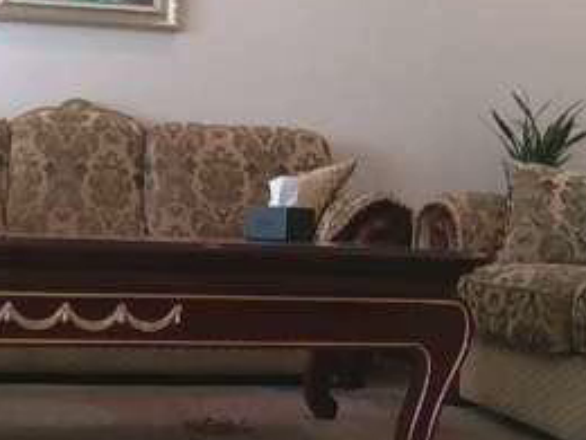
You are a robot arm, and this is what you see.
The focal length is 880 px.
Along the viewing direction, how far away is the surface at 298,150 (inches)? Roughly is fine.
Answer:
Approx. 143 inches.
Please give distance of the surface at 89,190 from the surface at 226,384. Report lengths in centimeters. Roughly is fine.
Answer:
Approx. 97 centimeters.
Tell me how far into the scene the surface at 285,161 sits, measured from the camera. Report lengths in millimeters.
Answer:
Approx. 3517 millimeters.
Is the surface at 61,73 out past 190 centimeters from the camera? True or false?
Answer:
True.
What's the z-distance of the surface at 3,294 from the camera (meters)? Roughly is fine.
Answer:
Approx. 1.61 meters.
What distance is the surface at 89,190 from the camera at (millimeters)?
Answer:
Approx. 3395 millimeters.
